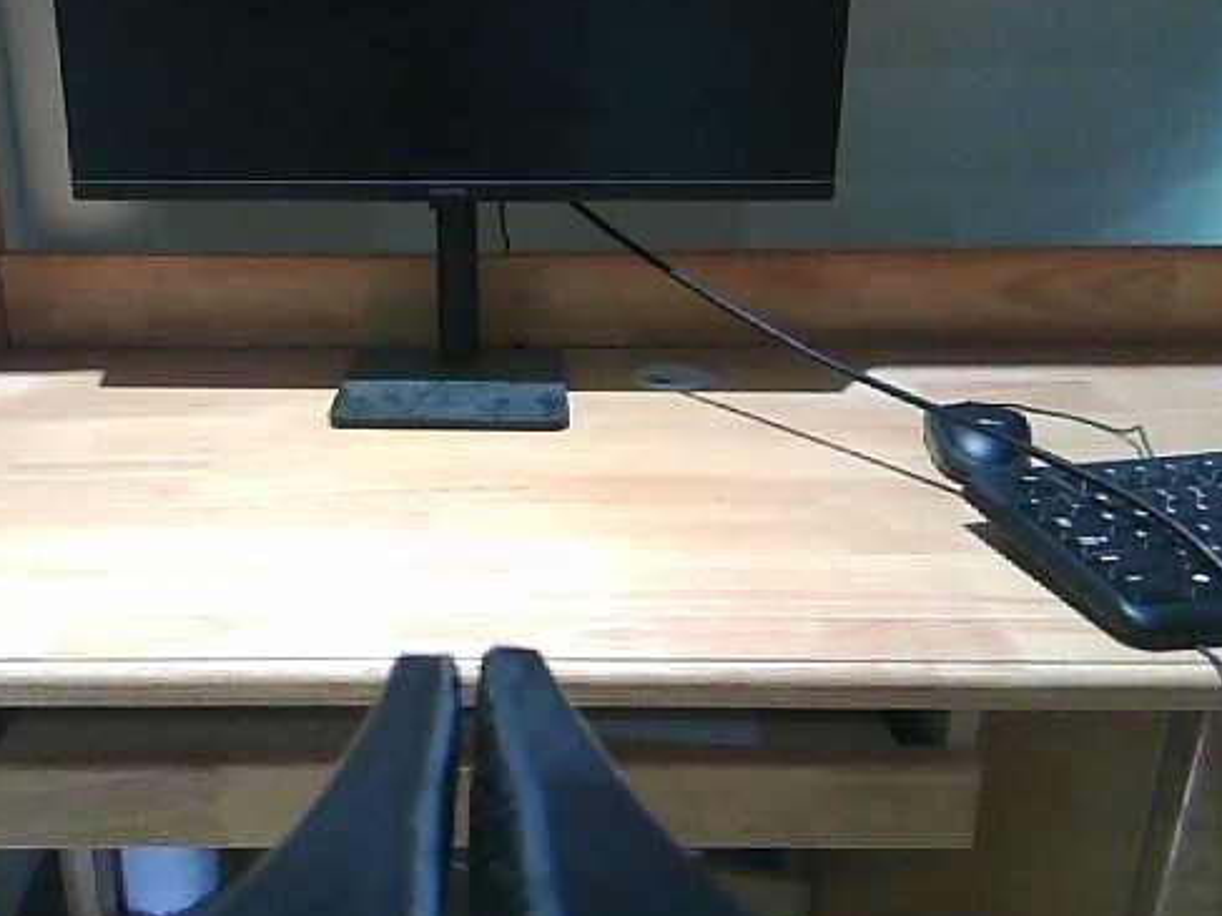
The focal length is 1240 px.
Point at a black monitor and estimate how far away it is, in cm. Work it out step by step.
Pixel: (450, 33)
Opposite edges: (69, 148), (836, 148)
Apparent span = 836 - 69 = 767 px
Actual span ≈ 52.2 cm
Depth = focal length * actual span / apparent span = 1240 * 52.2 / 767 = 84.4 cm
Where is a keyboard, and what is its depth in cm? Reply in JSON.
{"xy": [1147, 535], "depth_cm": 63.4}
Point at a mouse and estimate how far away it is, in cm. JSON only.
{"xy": [979, 440], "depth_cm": 76.6}
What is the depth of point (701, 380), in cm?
98.5
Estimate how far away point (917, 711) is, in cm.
60.0
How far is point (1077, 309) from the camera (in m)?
1.04
